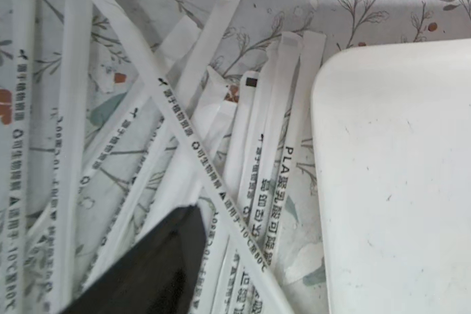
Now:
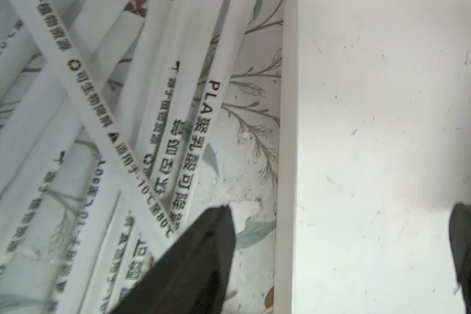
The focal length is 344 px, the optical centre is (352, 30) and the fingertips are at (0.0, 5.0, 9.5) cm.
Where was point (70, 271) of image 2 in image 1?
[200, 293]
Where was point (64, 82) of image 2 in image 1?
[190, 157]
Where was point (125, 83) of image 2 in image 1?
[228, 153]
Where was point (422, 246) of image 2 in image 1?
out of view
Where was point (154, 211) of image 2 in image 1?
[252, 250]
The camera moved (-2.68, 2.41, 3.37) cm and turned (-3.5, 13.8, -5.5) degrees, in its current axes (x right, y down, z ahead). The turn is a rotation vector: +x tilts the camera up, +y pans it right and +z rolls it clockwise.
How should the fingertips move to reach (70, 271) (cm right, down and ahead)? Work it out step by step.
In image 1: (200, 293)
Lens distortion: small
Without the rotation = (200, 293) rotated by (3.5, -13.8, 5.5) degrees = (69, 278)
Disparity in y = 278 - 271 = 7 px, too small to triangulate
Depth ≈ 12.6 cm
Right of the camera ≈ -10.4 cm
Down from the camera ≈ 8.4 cm
From the fingertips = (right, down, depth) - fingertips = (-10.4, 8.4, 12.6) - (0.0, 5.0, 9.5) = (-10.4, 3.4, 3.1) cm
Would closing now pinch that exact spot? no
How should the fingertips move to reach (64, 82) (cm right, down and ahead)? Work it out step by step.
In image 1: (190, 157)
Lens distortion: small, but non-square pixels can throw off triangulation
Depth ≈ 13.0 cm
Right of the camera ≈ -10.9 cm
Down from the camera ≈ 1.8 cm
From the fingertips = (right, down, depth) - fingertips = (-10.9, 1.8, 13.0) - (0.0, 5.0, 9.5) = (-10.9, -3.2, 3.5) cm
Would closing now pinch that exact spot? no
